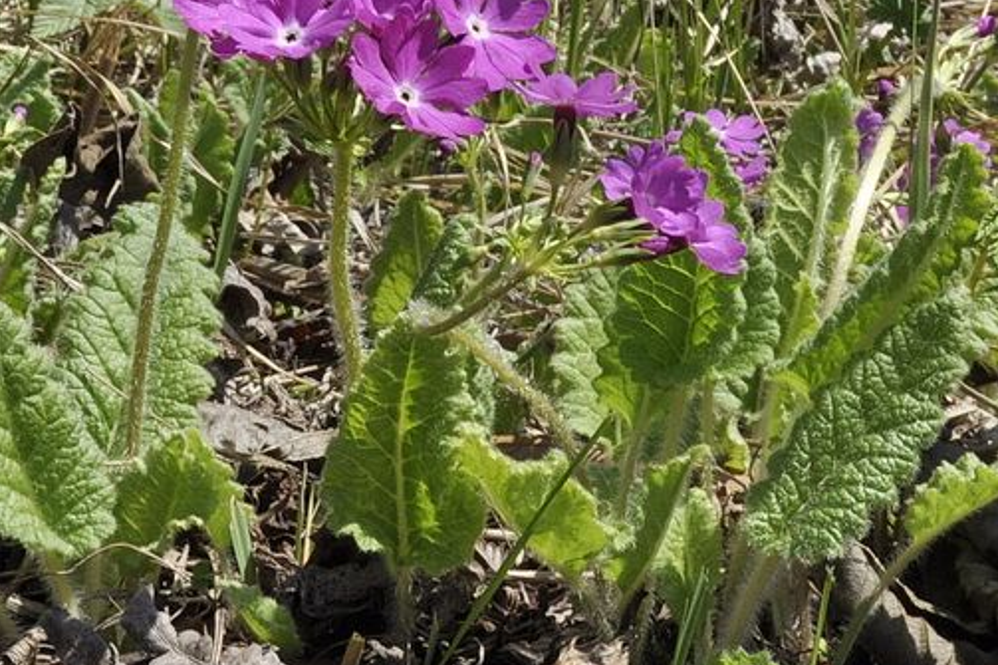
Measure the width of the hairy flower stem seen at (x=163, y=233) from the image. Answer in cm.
0.3
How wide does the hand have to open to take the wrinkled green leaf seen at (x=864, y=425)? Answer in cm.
2.3
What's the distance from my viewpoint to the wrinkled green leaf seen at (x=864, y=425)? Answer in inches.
15.3
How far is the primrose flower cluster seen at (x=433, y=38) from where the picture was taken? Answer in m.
0.379
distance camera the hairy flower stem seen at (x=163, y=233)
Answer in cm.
39.8
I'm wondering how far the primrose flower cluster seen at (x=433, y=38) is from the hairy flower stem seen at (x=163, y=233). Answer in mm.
55
